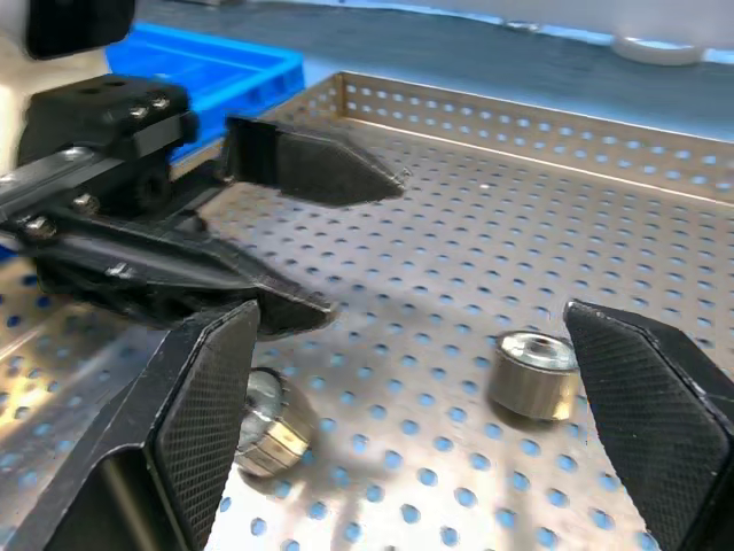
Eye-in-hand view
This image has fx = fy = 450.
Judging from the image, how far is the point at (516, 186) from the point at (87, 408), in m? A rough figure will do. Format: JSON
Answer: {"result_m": 0.28}
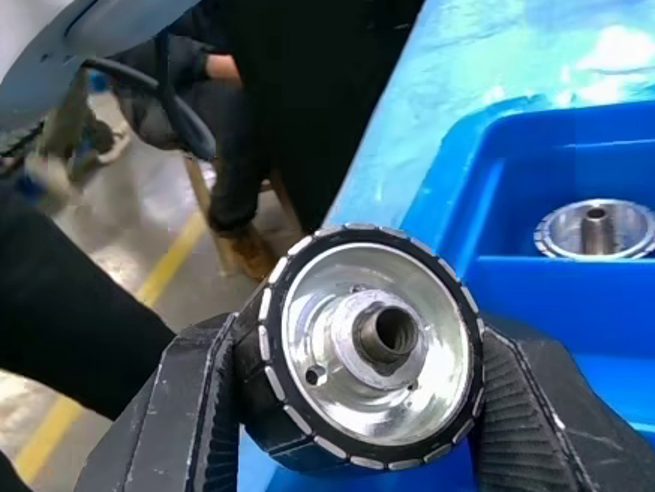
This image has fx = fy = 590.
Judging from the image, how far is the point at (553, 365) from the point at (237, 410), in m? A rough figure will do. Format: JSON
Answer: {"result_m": 0.04}
